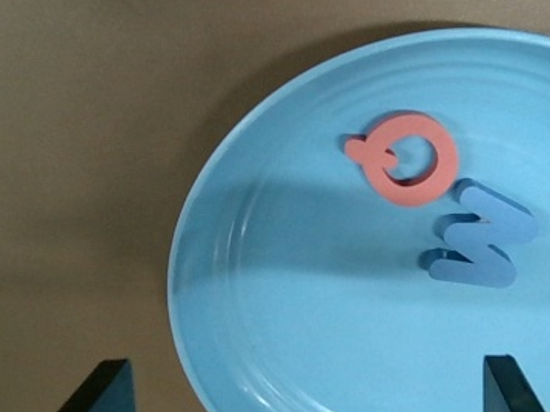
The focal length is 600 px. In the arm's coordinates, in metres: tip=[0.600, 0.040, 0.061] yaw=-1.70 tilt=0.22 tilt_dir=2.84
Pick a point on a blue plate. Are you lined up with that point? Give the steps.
Blue plate: pixel (315, 392)
Spot straight below the gripper: (323, 258)
Offset right in the picture ≈ -0.004 m
Offset up in the picture ≈ -0.060 m
Picture right, in the arm's axes = (cos(yaw), sin(yaw)) = (cos(-1.70), sin(-1.70)) = (-0.129, -0.992)
Picture up, in the arm's axes = (-sin(yaw), cos(yaw)) = (0.992, -0.129)
Move = offset right · picture right + offset up · picture up = -0.004 · (-0.129, -0.992) + (-0.060) · (0.992, -0.129) = (-0.059, 0.012) m
New position = tip + move = (0.600, 0.040) + (-0.059, 0.012) = (0.541, 0.052) m
Distance to move = √((-0.059)² + 0.012²) = 0.060 m
Lined up (within 0.02 m)? 0.060 ≥ 0.02, so no
